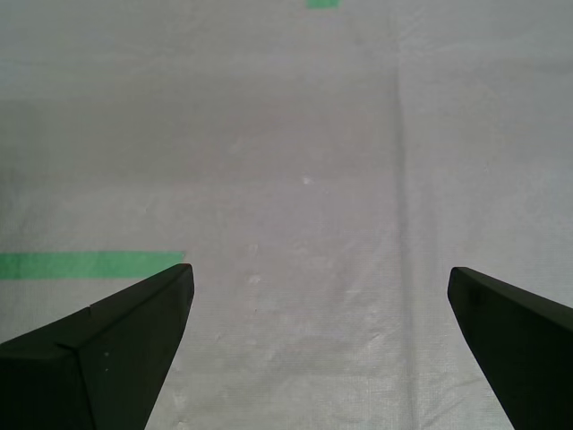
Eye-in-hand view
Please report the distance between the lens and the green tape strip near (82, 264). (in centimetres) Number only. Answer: 24.9
